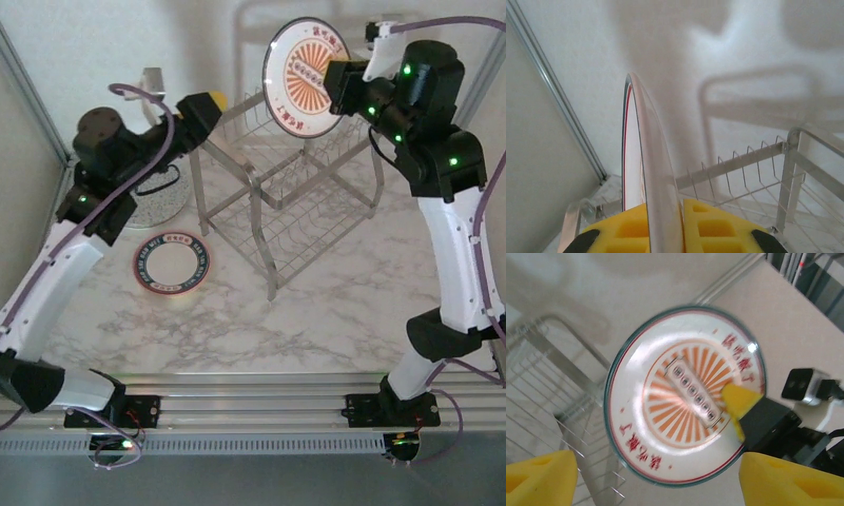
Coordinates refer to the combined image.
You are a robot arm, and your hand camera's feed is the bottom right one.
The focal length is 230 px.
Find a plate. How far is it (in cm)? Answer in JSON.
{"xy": [686, 396], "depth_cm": 23.3}
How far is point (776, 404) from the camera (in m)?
0.231
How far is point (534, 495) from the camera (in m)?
0.065
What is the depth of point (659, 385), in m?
0.223
